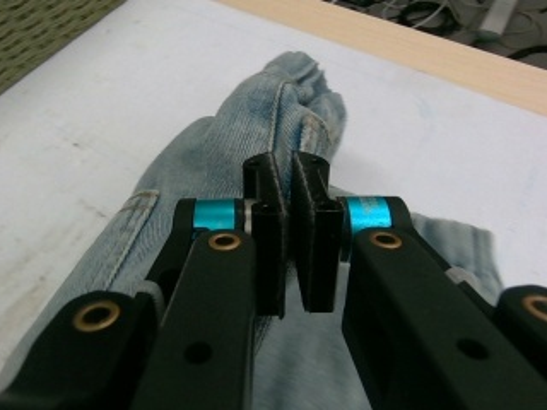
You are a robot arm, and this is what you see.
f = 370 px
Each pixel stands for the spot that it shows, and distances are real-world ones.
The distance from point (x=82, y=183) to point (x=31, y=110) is 10 centimeters.
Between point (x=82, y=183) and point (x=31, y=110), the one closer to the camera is point (x=82, y=183).
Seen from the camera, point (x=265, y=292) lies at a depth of 9 centimeters.
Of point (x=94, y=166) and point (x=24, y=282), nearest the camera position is point (x=24, y=282).
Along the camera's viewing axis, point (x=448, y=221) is 24 centimeters out.
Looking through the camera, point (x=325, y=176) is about 10 centimeters away.
